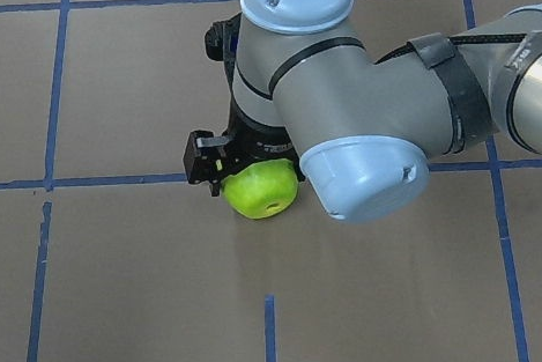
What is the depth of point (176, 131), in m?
0.911
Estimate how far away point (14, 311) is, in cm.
83.6
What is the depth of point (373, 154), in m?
0.514
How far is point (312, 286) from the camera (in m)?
0.832
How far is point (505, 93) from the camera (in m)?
0.516
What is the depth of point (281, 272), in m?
0.837
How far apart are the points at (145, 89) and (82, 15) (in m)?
0.136
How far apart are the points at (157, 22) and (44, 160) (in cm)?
22.0
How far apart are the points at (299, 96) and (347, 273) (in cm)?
33.2
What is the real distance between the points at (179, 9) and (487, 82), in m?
0.535
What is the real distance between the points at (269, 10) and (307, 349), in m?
0.385
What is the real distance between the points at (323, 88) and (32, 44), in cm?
55.2
